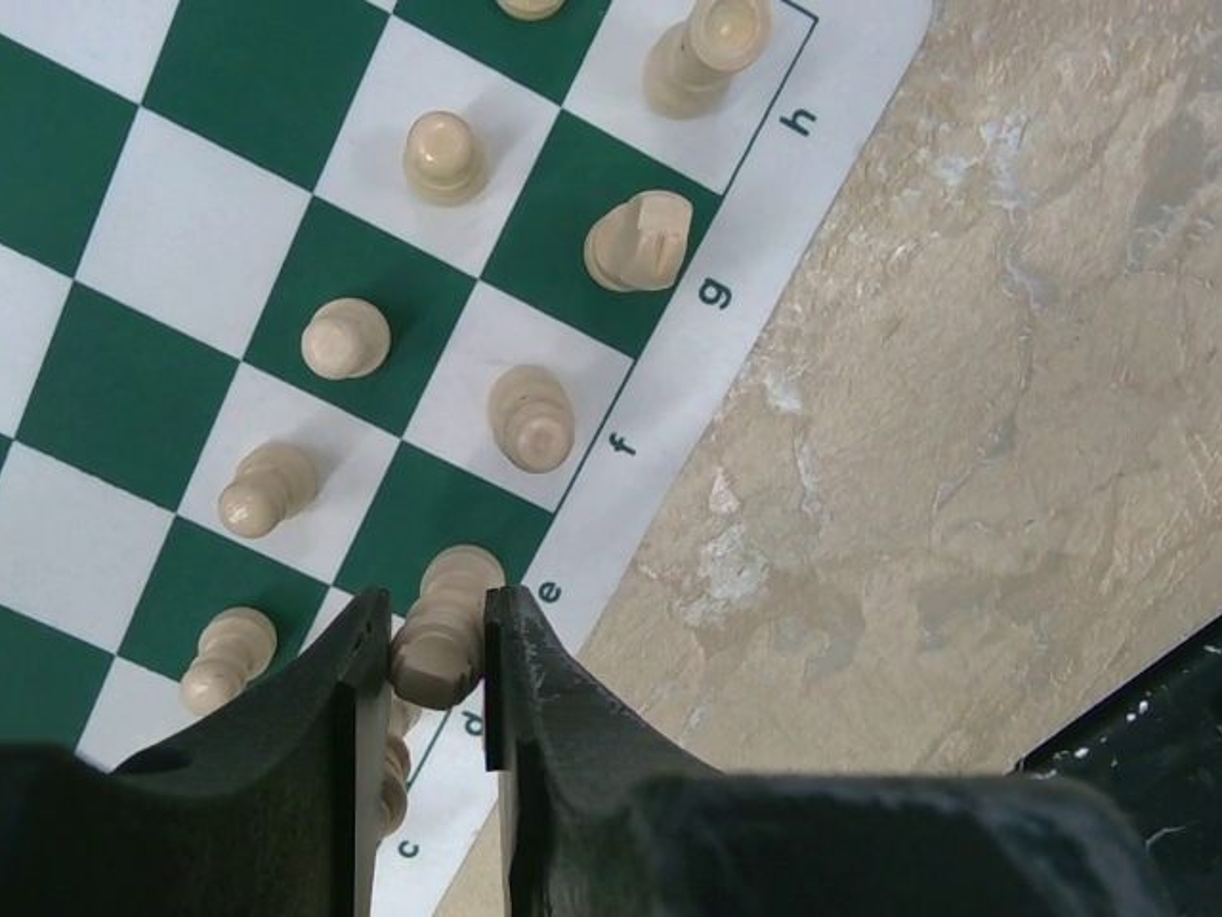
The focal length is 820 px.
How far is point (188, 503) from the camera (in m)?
0.18
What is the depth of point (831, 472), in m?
0.18
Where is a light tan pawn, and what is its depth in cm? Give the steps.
Location: (237, 635)
Edge pixels: (181, 701), (265, 617)
Apparent span = sqrt((265 - 181)**2 + (701 - 617)**2) = 119 px
Physical span ~ 2.5 cm
Distance from the camera = focal length * physical span / apparent span = 820 * 2.5 / 119 = 17.2 cm
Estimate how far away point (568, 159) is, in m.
0.16
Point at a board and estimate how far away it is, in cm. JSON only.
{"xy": [35, 205], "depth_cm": 16.2}
